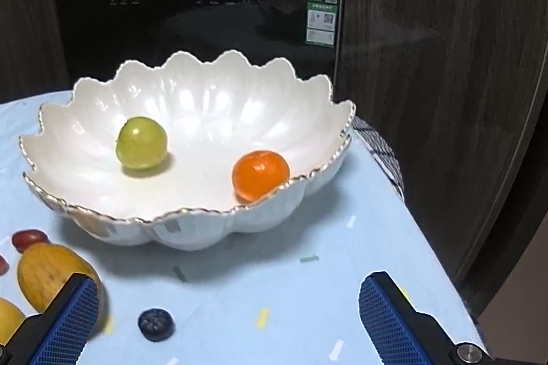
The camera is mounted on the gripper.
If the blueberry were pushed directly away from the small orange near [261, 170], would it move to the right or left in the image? left
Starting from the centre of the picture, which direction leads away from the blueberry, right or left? right
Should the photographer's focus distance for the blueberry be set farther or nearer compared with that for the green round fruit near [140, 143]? nearer
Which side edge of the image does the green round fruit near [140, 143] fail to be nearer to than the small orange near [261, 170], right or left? right
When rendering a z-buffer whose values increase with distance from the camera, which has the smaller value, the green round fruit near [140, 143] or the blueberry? the blueberry
